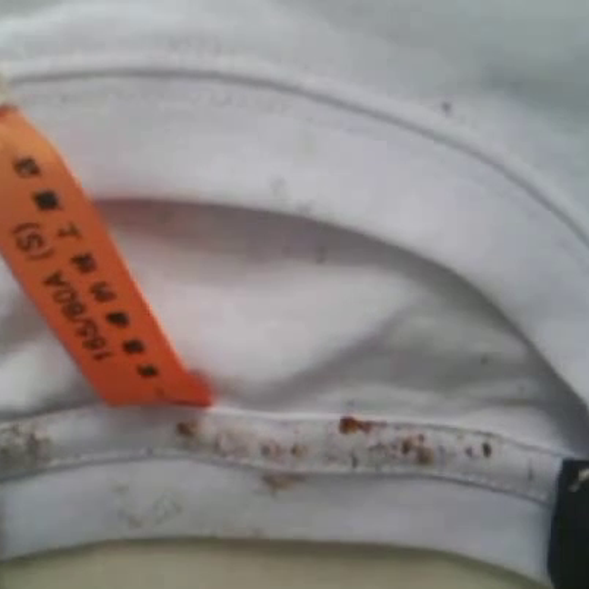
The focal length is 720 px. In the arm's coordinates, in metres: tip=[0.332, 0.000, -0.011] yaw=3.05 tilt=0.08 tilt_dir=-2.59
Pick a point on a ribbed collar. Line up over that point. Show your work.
Ribbed collar: pixel (284, 491)
Where the gripper would land: (275, 499)
Offset right in the picture ≈ 0.002 m
Offset up in the picture ≈ 0.001 m
Picture right, in the arm's axes = (cos(yaw), sin(yaw)) = (cos(3.05), sin(3.05)) = (-0.996, 0.091)
Picture up, in the arm's axes = (-sin(yaw), cos(yaw)) = (-0.091, -0.996)
Move = offset right × picture right + offset up × picture up = 0.002 × (-0.996, 0.091) + 0.001 × (-0.091, -0.996) = (-0.002, -0.001) m
New position = tip + move = (0.332, 0.000) + (-0.002, -0.001) = (0.330, -0.001) m
Length of the move = √((-0.002)² + (-0.001)²) = 0.002 m
Already lined up (within 0.02 m)? 0.002 < 0.02, so yes
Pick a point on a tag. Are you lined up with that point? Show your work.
Tag: pixel (72, 264)
Where the gripper would land: (275, 499)
Offset right in the picture ≈ -0.029 m
Offset up in the picture ≈ 0.044 m
Picture right, in the arm's axes = (cos(yaw), sin(yaw)) = (cos(3.05), sin(3.05)) = (-0.996, 0.091)
Picture up, in the arm's axes = (-sin(yaw), cos(yaw)) = (-0.091, -0.996)
Move = offset right × picture right + offset up × picture up = -0.029 × (-0.996, 0.091) + 0.044 × (-0.091, -0.996) = (0.025, -0.046) m
New position = tip + move = (0.332, 0.000) + (0.025, -0.046) = (0.357, -0.046) m
Length of the move = √(0.025² + (-0.046)²) = 0.052 m
Lined up (within 0.02 m)? 0.052 ≥ 0.02, so no
